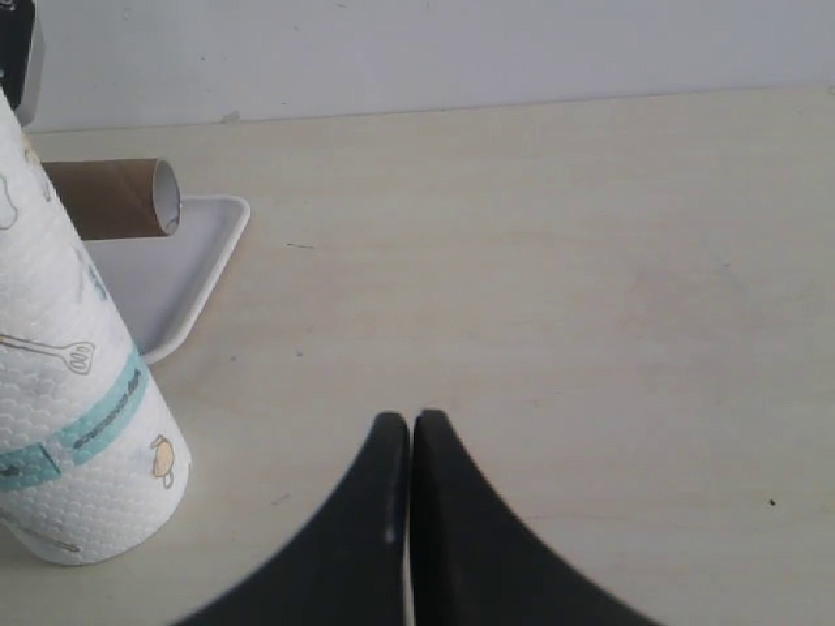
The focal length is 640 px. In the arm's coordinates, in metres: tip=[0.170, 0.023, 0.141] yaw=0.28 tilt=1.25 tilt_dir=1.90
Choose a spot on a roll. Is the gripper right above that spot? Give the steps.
Roll: pixel (94, 450)
Where the gripper would land: below the image
Error right in the image ~ -0.135 m
Error up in the image ~ 0.083 m
Image right, in the arm's axes = (cos(yaw), sin(yaw)) = (cos(0.28), sin(0.28)) = (0.961, 0.276)
Image up, in the arm's axes = (-sin(yaw), cos(yaw)) = (-0.276, 0.961)
Move = error right * image right + error up * image up = -0.135 * (0.961, 0.276) + 0.083 * (-0.276, 0.961) = (-0.153, 0.043) m
Target = tip + move = (0.170, 0.023) + (-0.153, 0.043) = (0.017, 0.066) m
Length of the move = sqrt((-0.153)**2 + 0.043**2) = 0.159 m
Lined up (within 0.02 m)? 0.159 >= 0.02, so no
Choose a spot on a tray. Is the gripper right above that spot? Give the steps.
Tray: pixel (161, 281)
Where the gripper would land: below the image
Error right in the image ~ -0.191 m
Error up in the image ~ 0.272 m
Image right, in the arm's axes = (cos(yaw), sin(yaw)) = (cos(0.28), sin(0.28)) = (0.961, 0.276)
Image up, in the arm's axes = (-sin(yaw), cos(yaw)) = (-0.276, 0.961)
Move = error right * image right + error up * image up = -0.191 * (0.961, 0.276) + 0.272 * (-0.276, 0.961) = (-0.259, 0.209) m
Target = tip + move = (0.170, 0.023) + (-0.259, 0.209) = (-0.089, 0.232) m
Length of the move = sqrt((-0.259)**2 + 0.209**2) = 0.333 m
Lined up (within 0.02 m)? 0.333 >= 0.02, so no
